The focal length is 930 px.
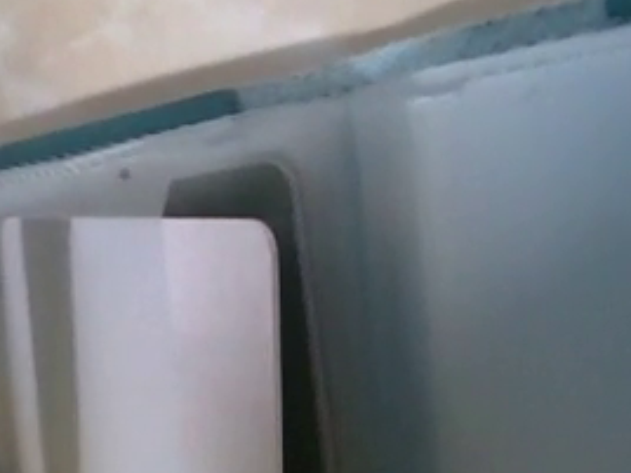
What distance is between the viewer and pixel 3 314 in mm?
135

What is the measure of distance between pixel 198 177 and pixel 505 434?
47 millimetres

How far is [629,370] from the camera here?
0.08 metres

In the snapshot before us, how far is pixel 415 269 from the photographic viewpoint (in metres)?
0.09

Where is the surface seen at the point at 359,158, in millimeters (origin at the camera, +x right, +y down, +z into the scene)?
(4, -8, 98)

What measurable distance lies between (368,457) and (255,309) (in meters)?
0.02

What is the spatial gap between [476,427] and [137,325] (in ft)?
0.14

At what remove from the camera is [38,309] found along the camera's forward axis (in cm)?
12.8

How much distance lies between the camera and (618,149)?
81 mm

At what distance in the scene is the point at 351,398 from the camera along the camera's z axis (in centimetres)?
9.9

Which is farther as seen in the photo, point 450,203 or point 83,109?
point 83,109

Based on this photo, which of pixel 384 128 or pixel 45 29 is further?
pixel 45 29

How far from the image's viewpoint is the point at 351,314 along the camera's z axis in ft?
0.32

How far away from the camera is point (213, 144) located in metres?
0.11

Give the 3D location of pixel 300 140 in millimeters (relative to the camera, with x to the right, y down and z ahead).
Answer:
(-2, -10, 102)

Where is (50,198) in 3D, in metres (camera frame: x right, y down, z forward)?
(-0.037, -0.005, 0.129)

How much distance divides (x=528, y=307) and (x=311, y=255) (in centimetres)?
2.6

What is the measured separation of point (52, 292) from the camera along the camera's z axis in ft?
0.41

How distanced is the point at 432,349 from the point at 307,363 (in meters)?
0.02
